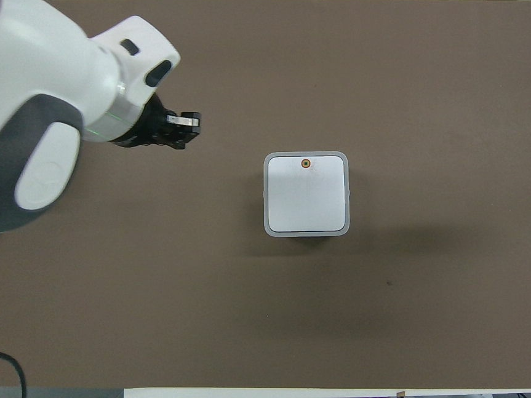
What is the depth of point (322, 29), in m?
0.890
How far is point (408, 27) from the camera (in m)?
0.889
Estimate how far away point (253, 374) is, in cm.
81.6
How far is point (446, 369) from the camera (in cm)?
81.5
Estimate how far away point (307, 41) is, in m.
0.889
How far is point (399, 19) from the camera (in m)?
0.889
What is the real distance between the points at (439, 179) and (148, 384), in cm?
69.7
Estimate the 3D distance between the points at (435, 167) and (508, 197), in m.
0.158
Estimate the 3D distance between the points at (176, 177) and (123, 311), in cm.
27.8
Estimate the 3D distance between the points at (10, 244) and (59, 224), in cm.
10.4
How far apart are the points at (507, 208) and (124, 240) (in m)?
0.771
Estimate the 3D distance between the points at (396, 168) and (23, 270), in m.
0.773
